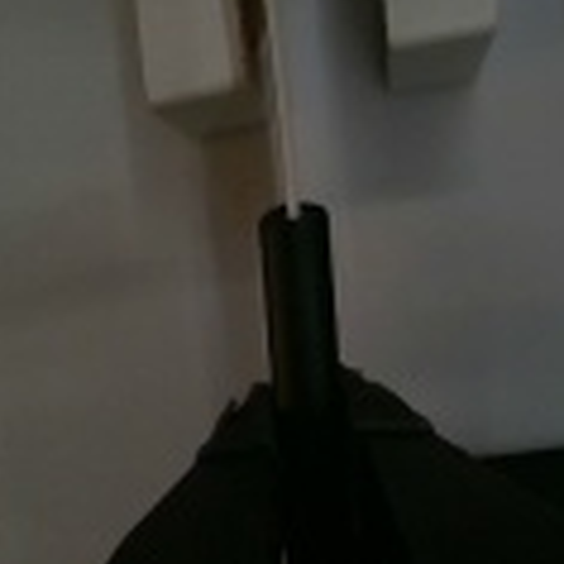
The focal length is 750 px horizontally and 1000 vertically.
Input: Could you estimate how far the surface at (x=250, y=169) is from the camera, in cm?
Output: about 18.1 cm
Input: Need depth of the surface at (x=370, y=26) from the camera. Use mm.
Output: about 176 mm
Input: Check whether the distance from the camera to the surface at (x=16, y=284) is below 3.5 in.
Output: no
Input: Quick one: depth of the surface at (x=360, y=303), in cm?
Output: about 17.7 cm
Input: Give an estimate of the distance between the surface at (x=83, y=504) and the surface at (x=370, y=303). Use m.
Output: about 0.081 m
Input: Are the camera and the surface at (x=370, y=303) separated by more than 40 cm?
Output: no
